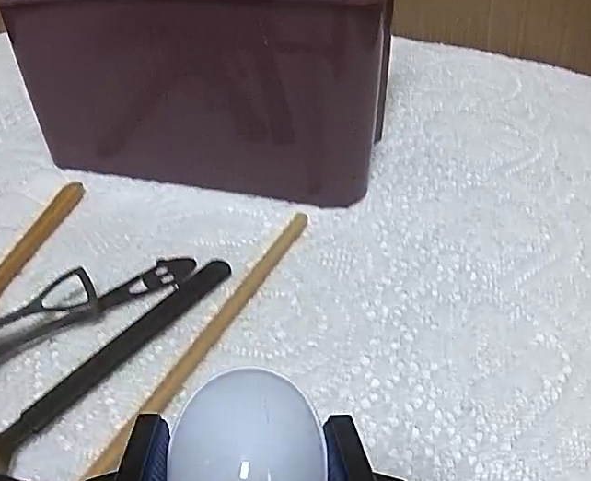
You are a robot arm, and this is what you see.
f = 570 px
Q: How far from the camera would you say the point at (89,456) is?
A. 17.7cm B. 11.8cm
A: A
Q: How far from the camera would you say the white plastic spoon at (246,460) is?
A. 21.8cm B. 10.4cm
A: B
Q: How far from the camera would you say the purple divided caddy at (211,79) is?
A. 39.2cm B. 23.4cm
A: B
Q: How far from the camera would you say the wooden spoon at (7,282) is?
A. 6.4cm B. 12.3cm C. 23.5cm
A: C
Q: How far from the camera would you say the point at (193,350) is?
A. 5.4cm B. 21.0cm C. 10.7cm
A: B
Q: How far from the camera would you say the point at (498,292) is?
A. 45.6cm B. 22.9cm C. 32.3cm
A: B
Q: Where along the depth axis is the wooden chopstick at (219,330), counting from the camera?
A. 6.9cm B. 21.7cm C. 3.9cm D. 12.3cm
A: B
